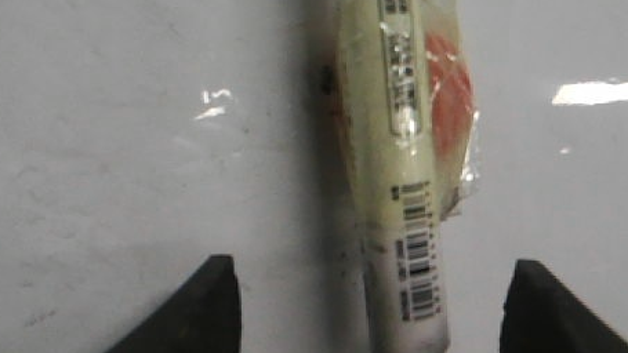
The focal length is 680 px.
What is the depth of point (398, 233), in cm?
11.8
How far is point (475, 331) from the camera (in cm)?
14.9
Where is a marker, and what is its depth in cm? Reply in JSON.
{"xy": [381, 36], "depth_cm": 11.7}
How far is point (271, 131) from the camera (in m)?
0.131
